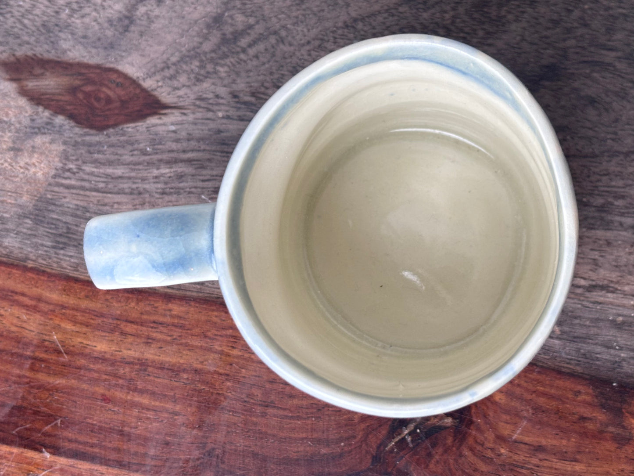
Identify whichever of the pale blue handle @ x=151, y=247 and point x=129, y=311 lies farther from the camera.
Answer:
point x=129, y=311
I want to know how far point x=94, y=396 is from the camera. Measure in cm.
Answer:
around 23 cm
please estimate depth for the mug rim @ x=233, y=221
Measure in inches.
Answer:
around 7 in
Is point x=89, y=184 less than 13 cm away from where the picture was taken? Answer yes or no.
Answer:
no
